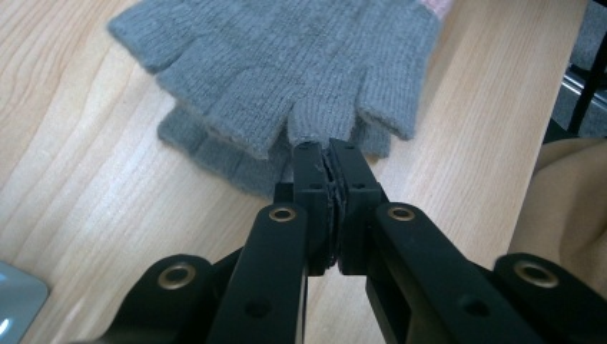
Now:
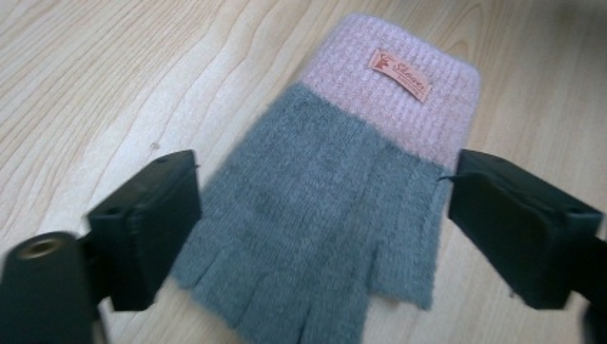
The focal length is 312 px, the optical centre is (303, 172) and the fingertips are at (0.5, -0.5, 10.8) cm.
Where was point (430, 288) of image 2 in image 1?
[412, 121]
